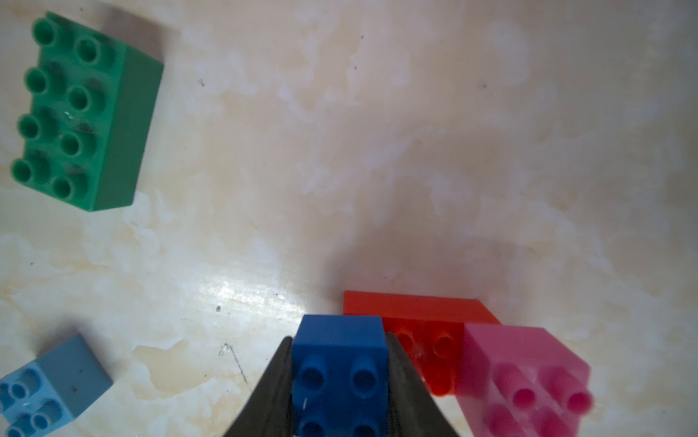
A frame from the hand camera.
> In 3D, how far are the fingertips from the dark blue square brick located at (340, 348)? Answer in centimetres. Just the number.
2.5
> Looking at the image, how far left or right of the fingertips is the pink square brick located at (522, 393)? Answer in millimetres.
right: 53
